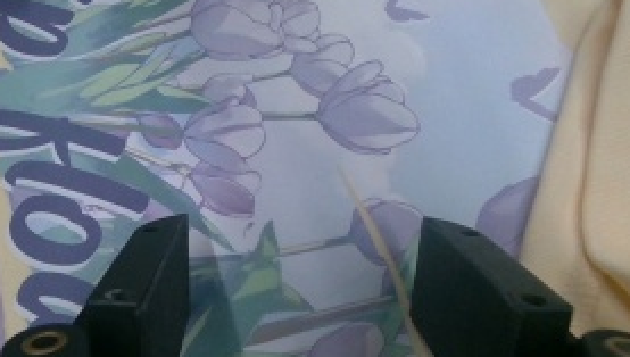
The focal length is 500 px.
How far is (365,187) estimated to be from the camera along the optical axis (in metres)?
0.119

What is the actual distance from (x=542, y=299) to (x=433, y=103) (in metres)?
0.070

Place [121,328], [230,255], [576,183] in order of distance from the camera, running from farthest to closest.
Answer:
1. [576,183]
2. [230,255]
3. [121,328]

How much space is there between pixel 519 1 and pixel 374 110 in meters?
0.054

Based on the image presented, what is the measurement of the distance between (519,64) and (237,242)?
0.088m

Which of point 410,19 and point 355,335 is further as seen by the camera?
point 410,19

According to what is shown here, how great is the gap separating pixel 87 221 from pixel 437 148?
8.2 cm

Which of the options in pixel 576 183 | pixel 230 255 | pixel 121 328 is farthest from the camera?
pixel 576 183

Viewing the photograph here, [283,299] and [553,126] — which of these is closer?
[283,299]

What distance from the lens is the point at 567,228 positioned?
4.15 inches

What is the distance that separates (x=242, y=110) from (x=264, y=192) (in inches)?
0.75

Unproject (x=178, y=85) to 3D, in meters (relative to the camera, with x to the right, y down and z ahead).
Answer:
(-0.030, -0.021, 0.109)

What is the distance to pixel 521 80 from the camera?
13.5 centimetres

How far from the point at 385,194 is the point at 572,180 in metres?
0.045

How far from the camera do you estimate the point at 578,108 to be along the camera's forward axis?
0.438 ft

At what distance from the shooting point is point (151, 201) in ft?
0.317

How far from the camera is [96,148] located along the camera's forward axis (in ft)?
0.326

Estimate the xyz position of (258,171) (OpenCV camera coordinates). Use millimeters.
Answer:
(-12, -1, 102)

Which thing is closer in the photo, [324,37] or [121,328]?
[121,328]

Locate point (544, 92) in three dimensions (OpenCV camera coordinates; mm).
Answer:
(57, -21, 135)

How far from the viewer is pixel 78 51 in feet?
0.394

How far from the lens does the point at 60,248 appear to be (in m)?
0.092

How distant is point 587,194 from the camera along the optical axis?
0.404 feet
